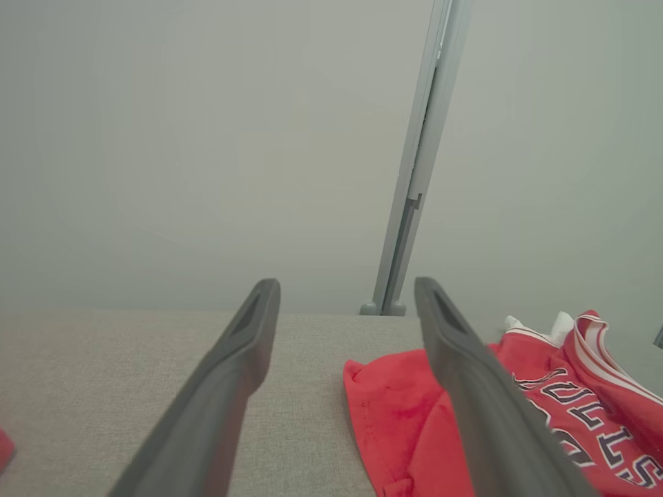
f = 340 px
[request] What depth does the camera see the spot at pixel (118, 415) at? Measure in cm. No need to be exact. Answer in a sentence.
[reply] The spot at pixel (118, 415) has a depth from the camera of 27 centimeters.
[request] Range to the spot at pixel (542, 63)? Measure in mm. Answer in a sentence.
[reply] Measured from the camera, the spot at pixel (542, 63) is 649 millimeters away.
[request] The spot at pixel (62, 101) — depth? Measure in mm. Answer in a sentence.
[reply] The distance between the lens and the spot at pixel (62, 101) is 538 millimeters.
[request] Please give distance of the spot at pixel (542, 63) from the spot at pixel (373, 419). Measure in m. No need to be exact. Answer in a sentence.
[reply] Measured in 3D, the distance from the spot at pixel (542, 63) to the spot at pixel (373, 419) is 0.75 meters.
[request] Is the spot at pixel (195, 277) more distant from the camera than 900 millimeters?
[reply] no
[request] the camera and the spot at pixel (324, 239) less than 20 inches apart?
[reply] no
